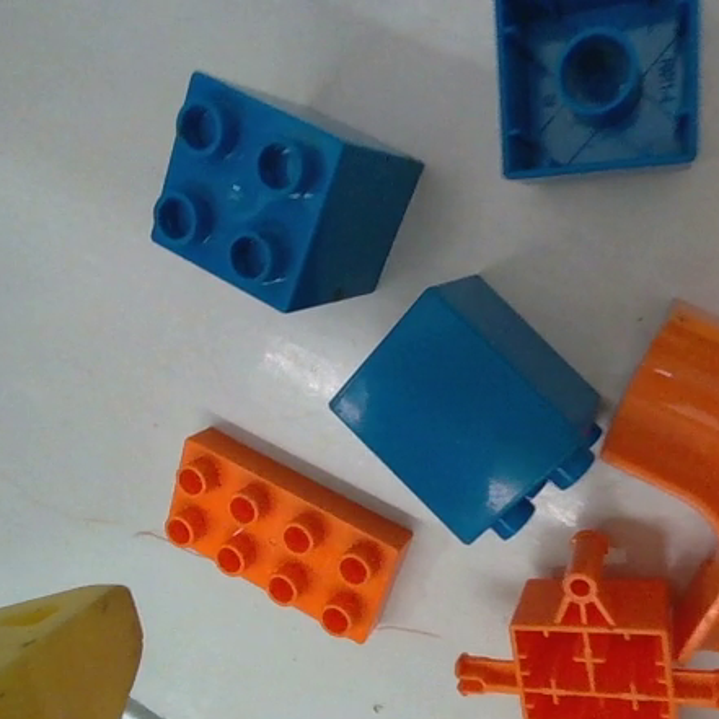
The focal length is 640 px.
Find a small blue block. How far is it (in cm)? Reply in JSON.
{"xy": [282, 202], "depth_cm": 10.9}
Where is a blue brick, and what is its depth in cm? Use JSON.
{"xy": [597, 74], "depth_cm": 10.8}
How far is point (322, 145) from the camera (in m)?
0.10
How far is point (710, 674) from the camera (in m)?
0.12
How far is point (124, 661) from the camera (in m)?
0.09
